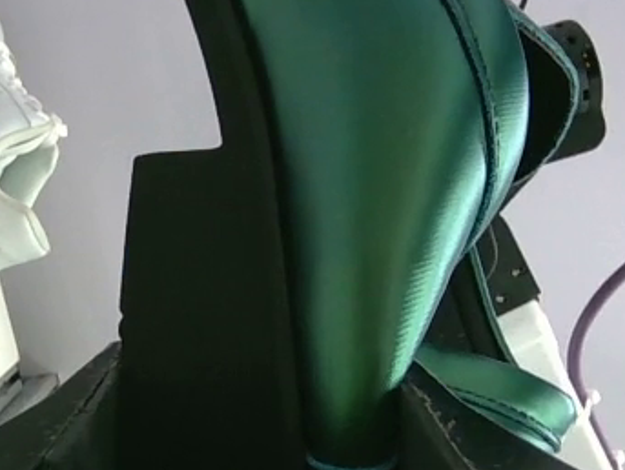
Estimate the distance between the camera and the spot at (181, 39). Tell me briefly. -> Approximately 0.643 m.
Estimate the distance between the camera and the spot at (525, 410). Tell me briefly. -> Approximately 0.159 m.
Estimate the distance between the camera and the spot at (492, 459). Tell me briefly. -> Approximately 0.086 m.
Estimate the distance between the camera and the spot at (22, 234). Tell me briefly. -> Approximately 0.400 m.
